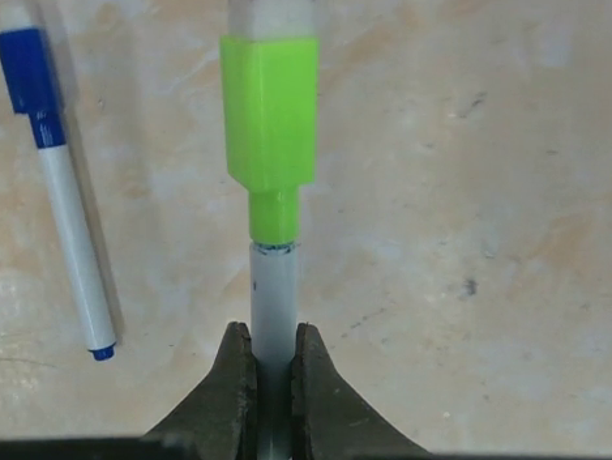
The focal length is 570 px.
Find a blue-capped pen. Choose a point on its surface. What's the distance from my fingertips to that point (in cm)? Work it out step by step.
Where the fingertips would meet: pixel (279, 339), depth ≈ 14.9 cm
Blue-capped pen: pixel (22, 42), depth ≈ 15.7 cm
Ahead = object depth - fingertip depth = 15.7 - 14.9 = 0.8 cm
Right of the fingertips ≈ -7.2 cm
Down from the fingertips ≈ -8.2 cm
Distance = sqrt(ahead^2 + right^2 + down^2) = sqrt(0.8^2 + (-7.2)^2 + (-8.2)^2) = 10.9 cm
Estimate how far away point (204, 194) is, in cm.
18.6
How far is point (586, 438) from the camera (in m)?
0.228
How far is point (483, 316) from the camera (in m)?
0.209
